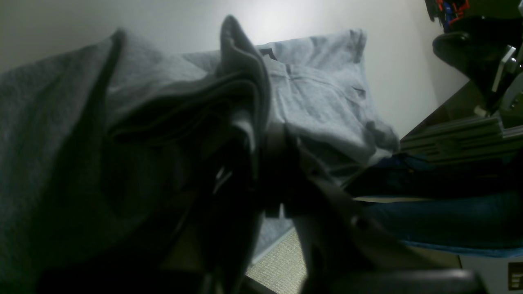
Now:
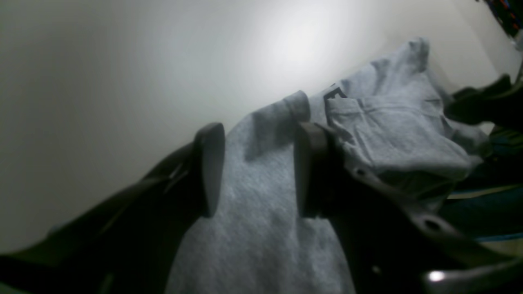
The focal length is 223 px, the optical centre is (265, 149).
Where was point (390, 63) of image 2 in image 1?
[326, 42]
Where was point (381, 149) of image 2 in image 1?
[297, 113]
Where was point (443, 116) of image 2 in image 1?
[364, 106]
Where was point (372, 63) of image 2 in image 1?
[311, 38]
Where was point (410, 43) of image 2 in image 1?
[351, 31]
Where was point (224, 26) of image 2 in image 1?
out of view
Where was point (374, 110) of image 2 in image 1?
[299, 78]
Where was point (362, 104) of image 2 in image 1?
[290, 70]
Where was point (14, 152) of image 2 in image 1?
out of view
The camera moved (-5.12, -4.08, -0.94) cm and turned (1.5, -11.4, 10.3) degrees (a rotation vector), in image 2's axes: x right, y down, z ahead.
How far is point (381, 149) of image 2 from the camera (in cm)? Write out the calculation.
Same point in image 1: (297, 113)
Lens distortion: small
Without the rotation = (297, 113) rotated by (-1.5, 11.4, -10.3) degrees = (337, 108)
Disparity in x = 337 − 381 = -44 px
Pixels from centre = 337 − 265 = 72 px
Depth = (focal length × move right − pixels from centre × move ahead) / disparity = (223 × (-5.12) − 72 × (-0.94)) / (-44) = (-1141.76 − (-67.68)) / (-44) = -1074.08 / (-44) = 24.4 cm
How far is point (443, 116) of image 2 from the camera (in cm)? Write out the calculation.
Same point in image 1: (364, 106)
Lens distortion: small
Without the rotation = (364, 106) rotated by (-1.5, 11.4, -10.3) degrees = (412, 84)
Disparity in y = 84 − 116 = -32 px
Pixels from centre = 84 − 149 = -65 px
Depth = (focal length × move down − pixels from centre × move ahead) / disparity = (223 × (-4.08) − (-65) × (-0.94)) / (-32) = (-909.84 − 61.1) / (-32) = -970.94 / (-32) = 30.3 cm
